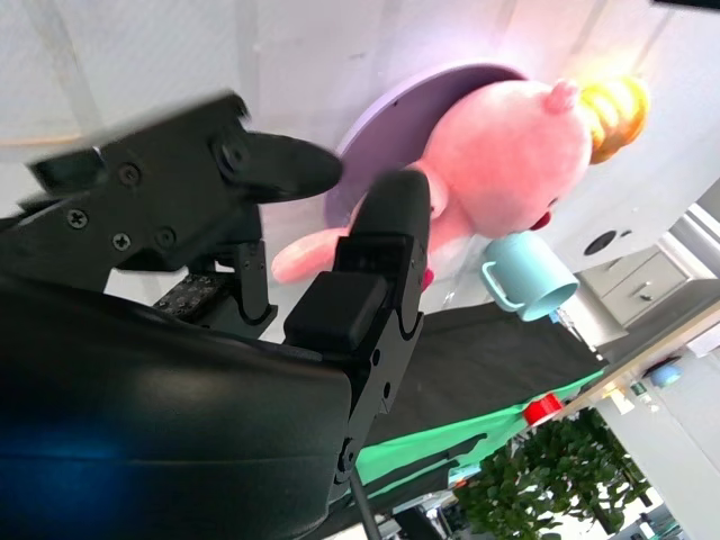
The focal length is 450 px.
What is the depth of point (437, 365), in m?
0.984
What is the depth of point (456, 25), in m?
0.291
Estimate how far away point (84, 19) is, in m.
0.201
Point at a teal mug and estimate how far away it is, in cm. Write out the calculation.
Position in the image: (529, 281)
Edges: (495, 300), (551, 251)
Apparent size = sqrt((551 - 495)**2 + (300 - 251)**2) = 74 px
True size ~ 8.8 cm
Depth = focal length * true size / apparent size = 450 * 8.8 / 74 = 53.5 cm
